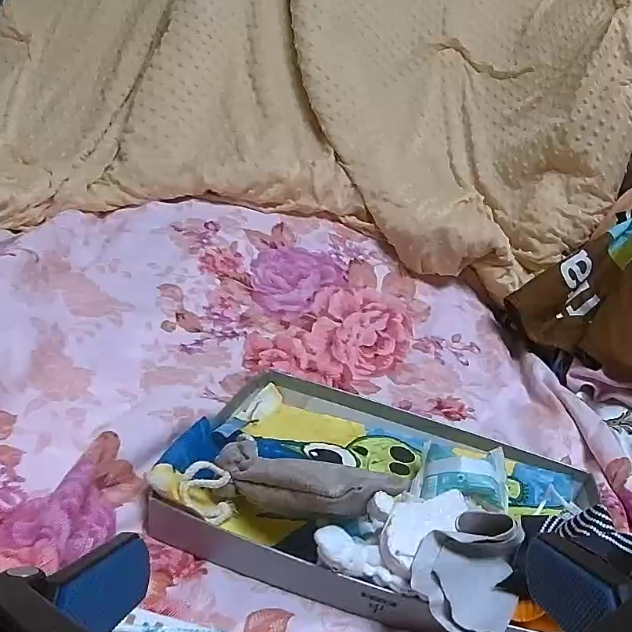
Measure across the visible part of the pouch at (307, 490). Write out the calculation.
Physical size ~ 4.2 cm
Edges: (301, 518), (315, 460)
Apparent size = sqrt((315 - 301)**2 + (518 - 460)**2) = 60 px
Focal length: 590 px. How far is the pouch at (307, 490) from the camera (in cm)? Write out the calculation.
Depth = focal length * physical size / apparent size = 590 * 4.2 / 60 = 41.3 cm
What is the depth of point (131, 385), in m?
0.530
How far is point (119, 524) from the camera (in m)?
0.378
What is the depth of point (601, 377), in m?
0.715
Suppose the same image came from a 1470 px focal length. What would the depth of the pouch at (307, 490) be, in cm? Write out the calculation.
Depth = focal length * physical size / apparent size = 1470 * 4.2 / 60 = 102.9 cm
